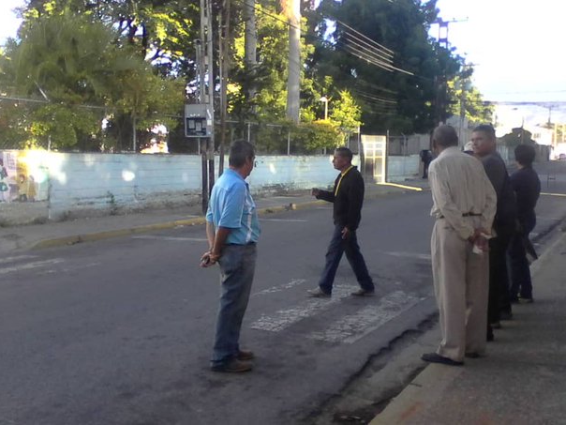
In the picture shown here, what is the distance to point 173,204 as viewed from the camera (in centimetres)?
2016

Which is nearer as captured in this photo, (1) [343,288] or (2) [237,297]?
(2) [237,297]

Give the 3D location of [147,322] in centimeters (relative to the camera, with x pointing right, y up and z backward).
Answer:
(-137, -111, -664)

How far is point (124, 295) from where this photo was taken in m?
7.89

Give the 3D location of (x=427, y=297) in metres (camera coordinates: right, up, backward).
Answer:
(1.79, -1.05, -8.15)

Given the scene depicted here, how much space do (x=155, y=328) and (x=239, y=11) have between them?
19207 millimetres

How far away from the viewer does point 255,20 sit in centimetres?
3023

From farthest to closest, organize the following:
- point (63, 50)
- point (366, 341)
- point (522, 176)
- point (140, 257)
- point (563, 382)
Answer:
point (63, 50) > point (140, 257) > point (522, 176) > point (366, 341) > point (563, 382)

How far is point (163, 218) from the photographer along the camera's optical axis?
1711cm

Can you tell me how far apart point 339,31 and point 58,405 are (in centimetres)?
4202

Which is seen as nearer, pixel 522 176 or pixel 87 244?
pixel 522 176

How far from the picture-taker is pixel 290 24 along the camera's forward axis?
2923 cm

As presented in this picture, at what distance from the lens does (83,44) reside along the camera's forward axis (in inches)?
649

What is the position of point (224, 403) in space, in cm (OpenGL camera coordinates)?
(-40, -132, -452)

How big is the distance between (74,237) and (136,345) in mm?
8172

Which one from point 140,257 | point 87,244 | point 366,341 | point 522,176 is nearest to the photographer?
point 366,341

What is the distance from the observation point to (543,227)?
1627 centimetres

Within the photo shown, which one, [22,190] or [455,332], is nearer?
[455,332]

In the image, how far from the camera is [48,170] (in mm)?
15866

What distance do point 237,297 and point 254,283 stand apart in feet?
12.2

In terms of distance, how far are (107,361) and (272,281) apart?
3.68 meters

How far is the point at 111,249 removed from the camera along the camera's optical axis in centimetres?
1224

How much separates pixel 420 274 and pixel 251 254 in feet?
17.0
